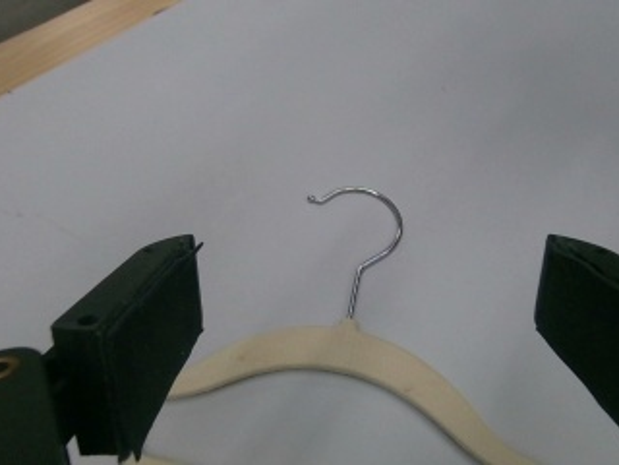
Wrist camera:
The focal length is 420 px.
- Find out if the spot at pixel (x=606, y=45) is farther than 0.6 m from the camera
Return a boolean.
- false
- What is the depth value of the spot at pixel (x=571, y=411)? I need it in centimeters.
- roughly 16.7 cm
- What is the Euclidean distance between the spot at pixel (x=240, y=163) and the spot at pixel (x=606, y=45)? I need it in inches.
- roughly 11.4 in
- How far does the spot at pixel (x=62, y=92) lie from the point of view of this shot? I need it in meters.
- roughly 0.281 m
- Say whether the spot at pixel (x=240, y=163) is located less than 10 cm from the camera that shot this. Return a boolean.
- false
